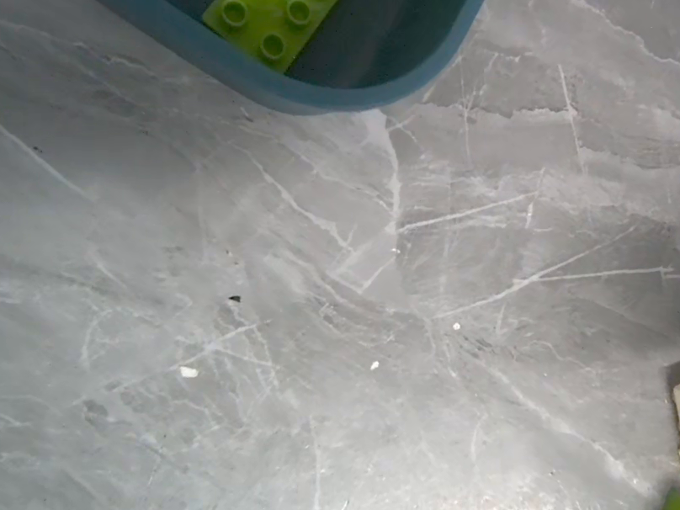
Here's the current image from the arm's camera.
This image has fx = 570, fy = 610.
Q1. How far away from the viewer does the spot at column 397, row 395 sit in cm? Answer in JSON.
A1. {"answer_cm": 23.8}

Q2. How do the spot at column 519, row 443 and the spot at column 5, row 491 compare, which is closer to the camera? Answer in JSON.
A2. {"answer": "spot at column 5, row 491"}

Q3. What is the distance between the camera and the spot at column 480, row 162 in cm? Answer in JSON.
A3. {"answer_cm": 24.7}

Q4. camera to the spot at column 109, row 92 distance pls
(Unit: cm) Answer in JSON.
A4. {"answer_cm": 21.5}

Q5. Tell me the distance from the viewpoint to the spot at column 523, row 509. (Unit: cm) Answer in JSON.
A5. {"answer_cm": 25.1}

